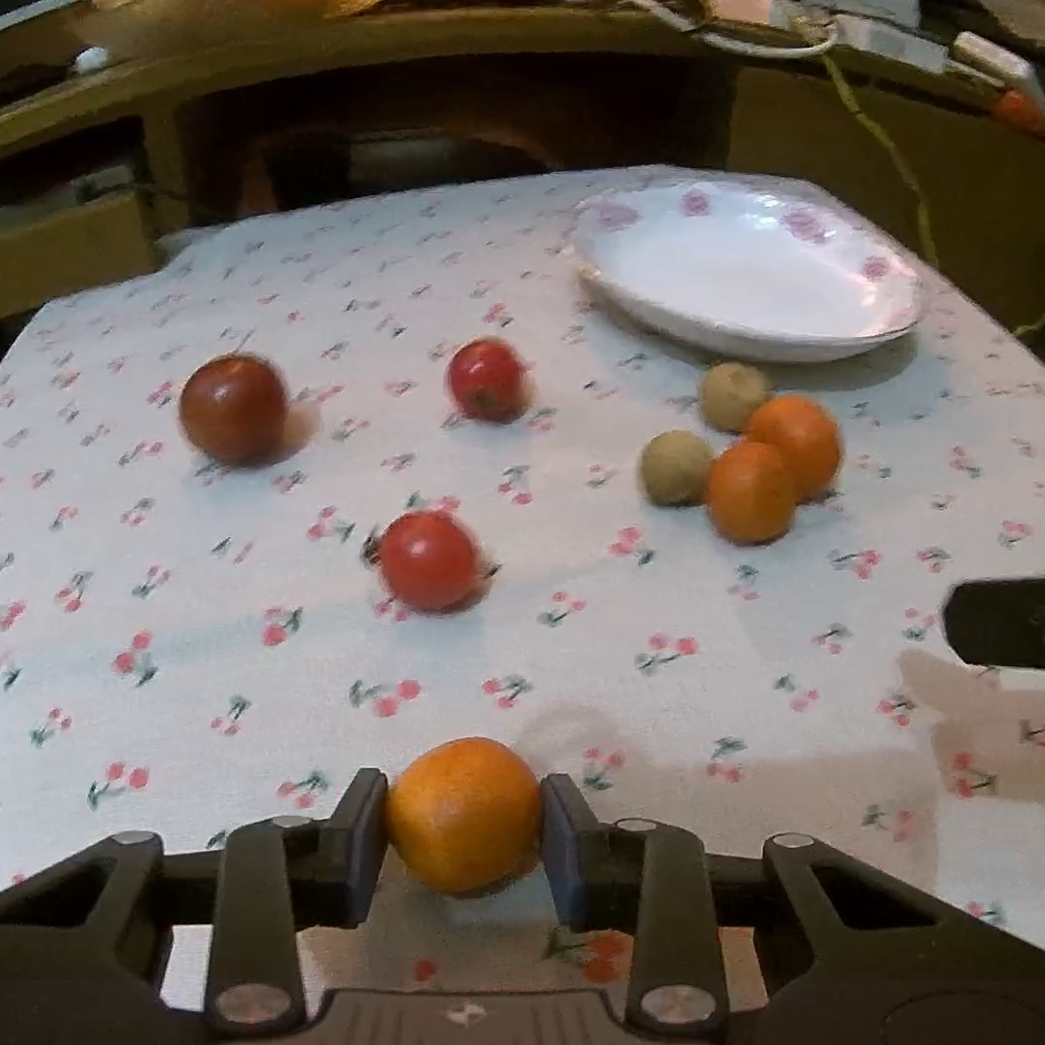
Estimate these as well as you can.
How much jaw opening does the orange require? Use inches.

1.3 inches

Work out how far the orange is from the camera's viewpoint. Use inches.

5.4 inches

